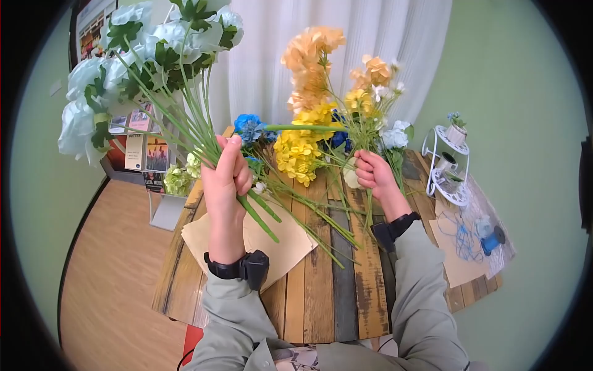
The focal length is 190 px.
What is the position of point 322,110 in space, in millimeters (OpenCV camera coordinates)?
(51, -200, 486)

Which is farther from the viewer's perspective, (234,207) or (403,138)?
(403,138)

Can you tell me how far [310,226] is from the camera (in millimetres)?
533

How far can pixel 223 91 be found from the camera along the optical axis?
0.778 meters

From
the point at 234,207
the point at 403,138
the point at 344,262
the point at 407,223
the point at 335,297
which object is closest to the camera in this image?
the point at 234,207

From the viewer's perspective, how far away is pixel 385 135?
2.400 ft

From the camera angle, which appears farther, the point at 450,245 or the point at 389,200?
the point at 450,245

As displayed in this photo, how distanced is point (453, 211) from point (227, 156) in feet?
2.900

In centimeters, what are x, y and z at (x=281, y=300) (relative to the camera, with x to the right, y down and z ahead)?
(-5.0, 26.6, 37.9)

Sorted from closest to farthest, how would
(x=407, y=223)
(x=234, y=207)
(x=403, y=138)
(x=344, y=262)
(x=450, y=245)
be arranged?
(x=234, y=207) → (x=407, y=223) → (x=344, y=262) → (x=450, y=245) → (x=403, y=138)

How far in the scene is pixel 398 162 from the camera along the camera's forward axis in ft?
2.447

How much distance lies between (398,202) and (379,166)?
0.290 feet

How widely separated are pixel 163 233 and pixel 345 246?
5.159ft

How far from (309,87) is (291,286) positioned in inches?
20.51

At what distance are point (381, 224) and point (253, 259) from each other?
274 mm

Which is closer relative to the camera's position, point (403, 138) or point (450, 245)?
point (450, 245)

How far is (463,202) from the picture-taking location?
1.999 feet

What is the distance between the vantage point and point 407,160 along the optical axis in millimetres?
879

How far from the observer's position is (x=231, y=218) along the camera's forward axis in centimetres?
23.5

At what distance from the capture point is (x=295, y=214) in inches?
21.91

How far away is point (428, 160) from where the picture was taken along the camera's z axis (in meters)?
0.942

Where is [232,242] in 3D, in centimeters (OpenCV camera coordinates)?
(-9.7, 7.9, 24.2)

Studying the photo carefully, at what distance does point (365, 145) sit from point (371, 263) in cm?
31.4
